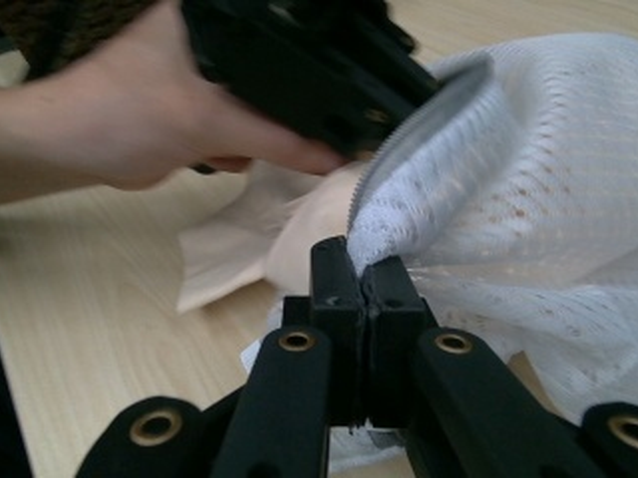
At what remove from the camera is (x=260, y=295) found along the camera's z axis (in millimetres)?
228

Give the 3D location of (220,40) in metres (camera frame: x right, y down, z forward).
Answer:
(-0.031, -0.062, 0.135)

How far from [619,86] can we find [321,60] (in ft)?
0.269

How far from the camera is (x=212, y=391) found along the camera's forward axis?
0.198m

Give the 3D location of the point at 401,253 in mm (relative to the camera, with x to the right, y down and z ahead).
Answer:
(18, 3, 97)

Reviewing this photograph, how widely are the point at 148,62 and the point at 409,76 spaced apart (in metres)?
0.097

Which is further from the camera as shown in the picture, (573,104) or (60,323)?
(60,323)

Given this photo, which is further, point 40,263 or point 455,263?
point 40,263

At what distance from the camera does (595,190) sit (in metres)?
0.124

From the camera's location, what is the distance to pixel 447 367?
0.063 metres

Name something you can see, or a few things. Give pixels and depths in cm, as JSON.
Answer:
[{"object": "cream garment", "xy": [232, 243], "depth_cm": 24.0}]

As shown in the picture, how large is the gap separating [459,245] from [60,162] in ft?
0.565

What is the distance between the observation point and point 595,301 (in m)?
0.134

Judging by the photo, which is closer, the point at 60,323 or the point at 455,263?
the point at 455,263

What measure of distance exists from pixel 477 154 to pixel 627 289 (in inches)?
3.30

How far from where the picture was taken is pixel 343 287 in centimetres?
8.2

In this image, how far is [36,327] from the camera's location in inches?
9.16

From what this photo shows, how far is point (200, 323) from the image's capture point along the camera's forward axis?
0.222 m
